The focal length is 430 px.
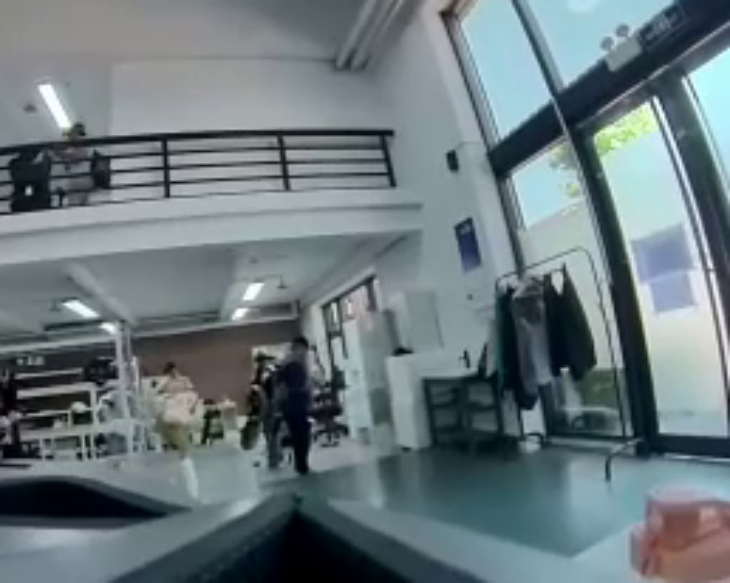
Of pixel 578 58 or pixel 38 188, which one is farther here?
pixel 38 188

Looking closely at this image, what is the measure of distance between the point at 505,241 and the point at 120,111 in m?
4.10

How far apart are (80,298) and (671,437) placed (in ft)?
20.42

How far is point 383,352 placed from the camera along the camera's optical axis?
16.521 ft

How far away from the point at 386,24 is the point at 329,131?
4.566ft

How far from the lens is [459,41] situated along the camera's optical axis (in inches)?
158.84

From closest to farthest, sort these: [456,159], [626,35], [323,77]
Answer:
[626,35] → [456,159] → [323,77]

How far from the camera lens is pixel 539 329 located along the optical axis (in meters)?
3.06

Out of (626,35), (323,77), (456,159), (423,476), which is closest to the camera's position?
(626,35)

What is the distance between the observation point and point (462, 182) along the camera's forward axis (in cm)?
394.1

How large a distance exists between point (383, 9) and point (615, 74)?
2.68 metres

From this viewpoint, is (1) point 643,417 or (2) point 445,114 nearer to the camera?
(1) point 643,417

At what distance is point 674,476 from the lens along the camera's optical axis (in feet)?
7.09

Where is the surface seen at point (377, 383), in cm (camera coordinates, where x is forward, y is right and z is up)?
(500.9, 15.9, -108.8)

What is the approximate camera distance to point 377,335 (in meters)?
5.07

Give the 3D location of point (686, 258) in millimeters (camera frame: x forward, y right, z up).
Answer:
(2395, 2002, 203)

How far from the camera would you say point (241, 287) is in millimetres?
5697

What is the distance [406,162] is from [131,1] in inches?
144.73

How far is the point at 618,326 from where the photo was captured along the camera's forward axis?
2.81 m

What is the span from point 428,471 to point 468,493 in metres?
0.73

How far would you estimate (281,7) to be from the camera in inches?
179.97

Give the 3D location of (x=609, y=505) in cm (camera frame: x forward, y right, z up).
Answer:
(207.8, 136.2, -114.7)

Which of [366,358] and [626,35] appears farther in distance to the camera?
[366,358]
